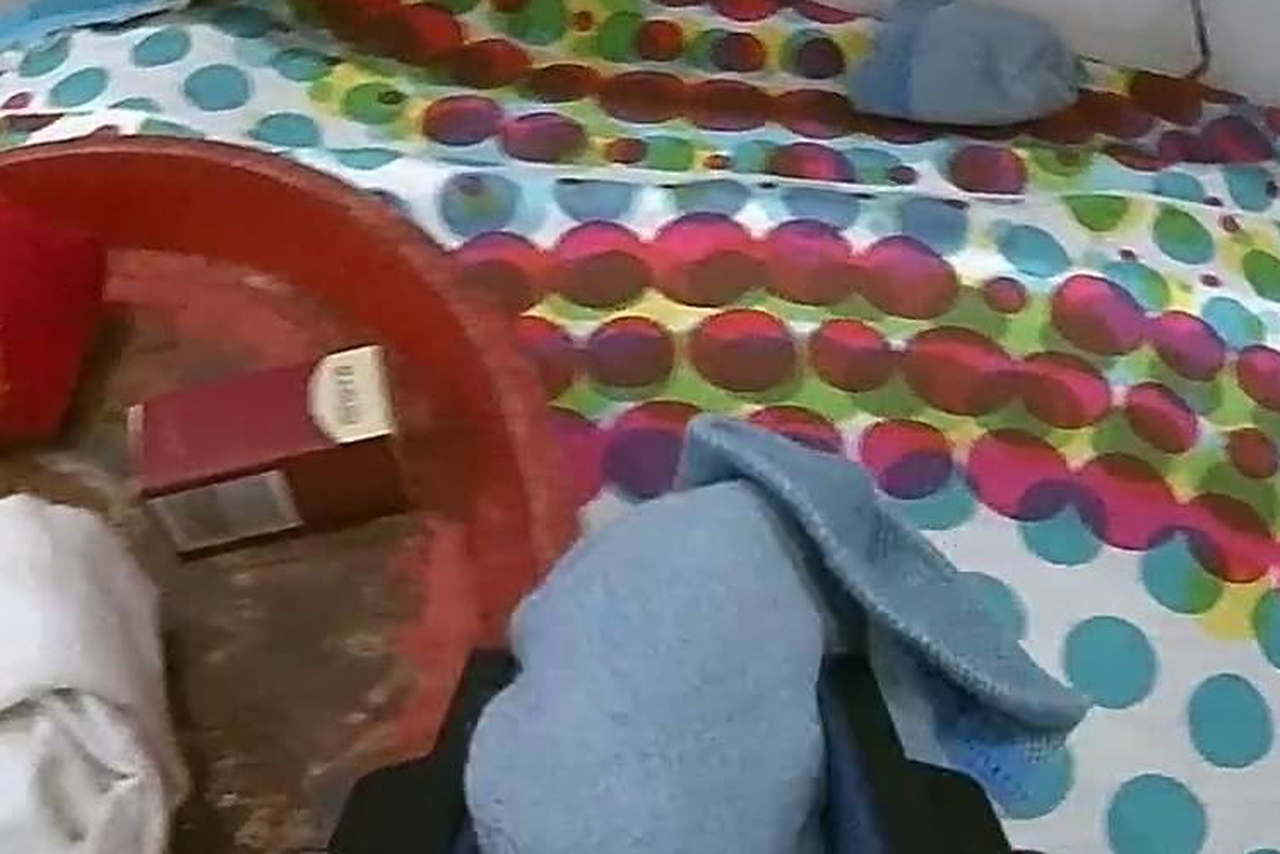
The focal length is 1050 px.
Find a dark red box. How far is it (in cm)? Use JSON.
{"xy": [250, 456], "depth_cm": 21.9}
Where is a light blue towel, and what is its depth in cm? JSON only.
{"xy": [954, 62], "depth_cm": 32.8}
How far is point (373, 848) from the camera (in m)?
0.08
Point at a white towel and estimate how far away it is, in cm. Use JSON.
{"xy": [60, 765], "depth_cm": 15.3}
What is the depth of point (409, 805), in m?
0.08
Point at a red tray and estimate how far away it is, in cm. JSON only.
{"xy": [259, 262], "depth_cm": 29.4}
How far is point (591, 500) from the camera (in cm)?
25.1
